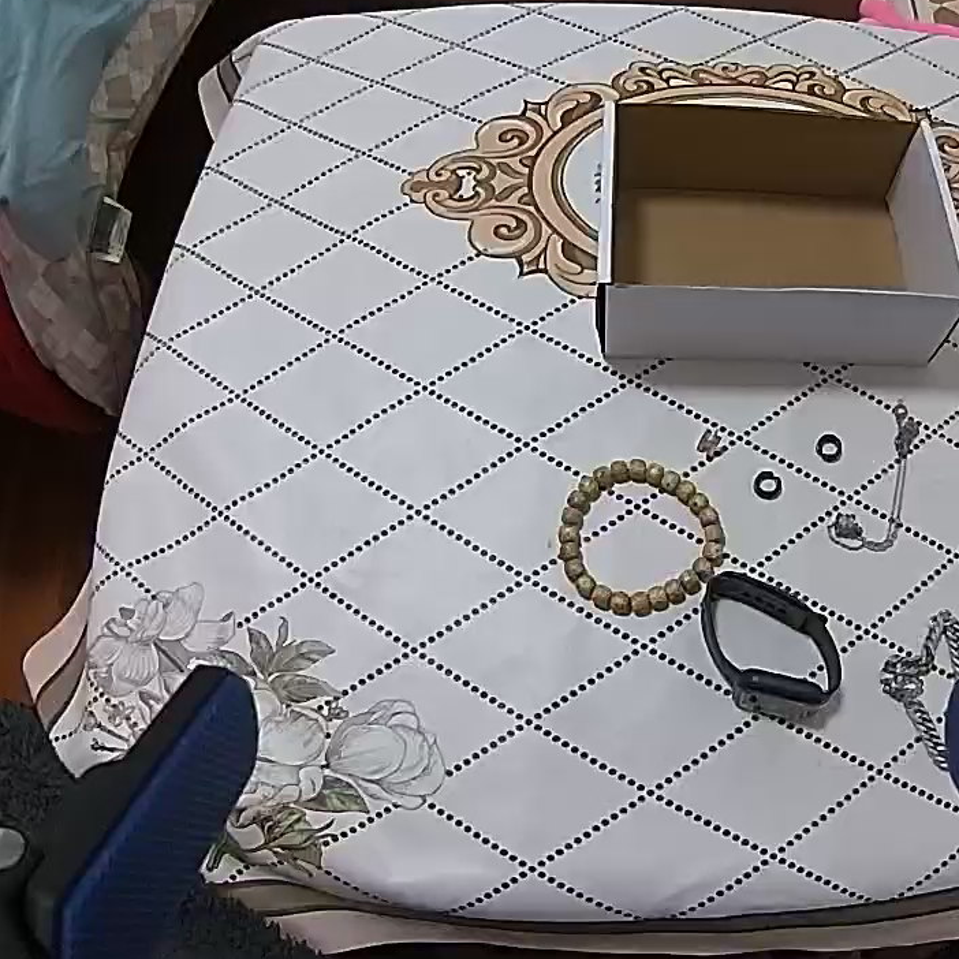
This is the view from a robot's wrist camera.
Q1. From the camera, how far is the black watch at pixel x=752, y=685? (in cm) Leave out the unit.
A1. 35.3

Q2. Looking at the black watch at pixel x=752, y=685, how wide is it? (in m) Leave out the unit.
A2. 0.062

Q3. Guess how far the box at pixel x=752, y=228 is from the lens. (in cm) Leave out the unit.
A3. 47.3

